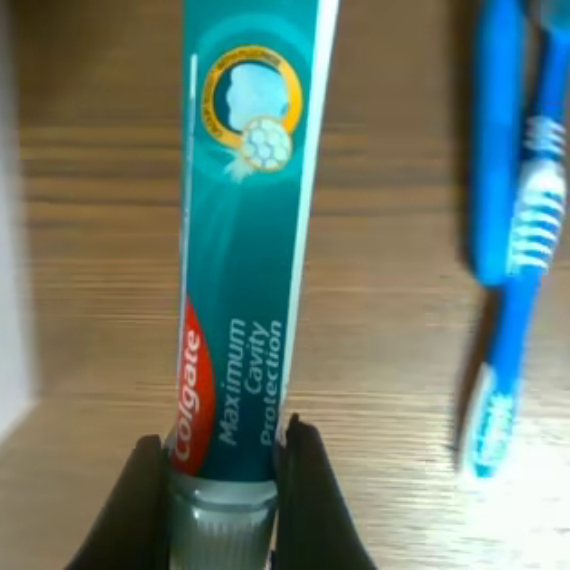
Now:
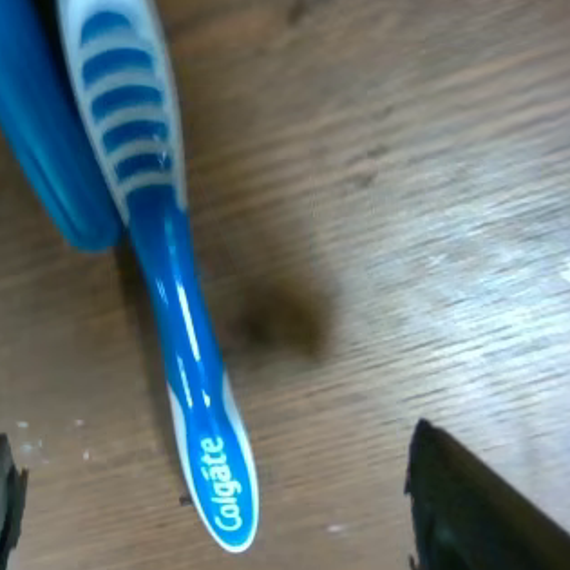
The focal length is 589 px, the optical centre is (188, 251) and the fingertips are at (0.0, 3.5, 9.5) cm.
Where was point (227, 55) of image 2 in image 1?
[569, 222]
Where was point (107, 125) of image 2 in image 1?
[528, 233]
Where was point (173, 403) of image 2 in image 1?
[486, 374]
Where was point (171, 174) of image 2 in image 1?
[545, 264]
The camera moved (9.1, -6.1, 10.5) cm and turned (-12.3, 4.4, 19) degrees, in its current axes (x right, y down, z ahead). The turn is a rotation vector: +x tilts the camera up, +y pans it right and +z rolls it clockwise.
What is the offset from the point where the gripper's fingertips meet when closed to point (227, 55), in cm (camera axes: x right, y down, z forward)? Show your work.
In image 1: (569, 222)
Lens distortion: small
Corrected for the turn = (569, 222) rotated by (12.3, -4.4, -19) degrees = (477, -20)
Parallax in x = 477 − 227 = 250 px
Pixels from centre = 477 − 188 = 289 px
Depth = (focal length × move right − pixels from centre × move ahead) ÷ parallax = (589 × 9.1 − 289 × 10.5) ÷ 250 = (5359.9 − 3034.5) ÷ 250 = 2325.4 ÷ 250 = 9.3 cm
Right of the camera = (x − centre x) × depth ÷ focal length = (227 − 188) × 9.3 ÷ 589 = 0.6 cm
Down from the camera = (y − centre y) × depth ÷ focal length = (55 − 251) × 9.3 ÷ 589 = -3.1 cm
From the fingertips = (right, down, depth) − fingertips = (0.6, -3.1, 9.3) − (0.0, 3.5, 9.5) = (0.6, -6.6, -0.2) cm
Would closing now pinch that exact spot? no
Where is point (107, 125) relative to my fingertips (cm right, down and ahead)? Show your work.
In image 1: (528, 233)
Lens distortion: small
Corrected for the turn = (528, 233) rotated by (12.3, -4.4, -19) degrees = (441, 4)
Parallax in x = 441 − 107 = 334 px
Pixels from centre = 441 − 188 = 253 px
Depth = (focal length × move right − pixels from centre × move ahead) ÷ parallax = (589 × 9.1 − 253 × 10.5) ÷ 334 = (5359.9 − 2656.5) ÷ 334 = 2703.4 ÷ 334 = 8.1 cm
Right of the camera = (x − centre x) × depth ÷ focal length = (107 − 188) × 8.1 ÷ 589 = -1.1 cm
Down from the camera = (y − centre y) × depth ÷ focal length = (125 − 251) × 8.1 ÷ 589 = -1.7 cm
From the fingertips = (right, down, depth) − fingertips = (-1.1, -1.7, 8.1) − (0.0, 3.5, 9.5) = (-1.1, -5.2, -1.4) cm
Would closing now pinch that exact spot? no
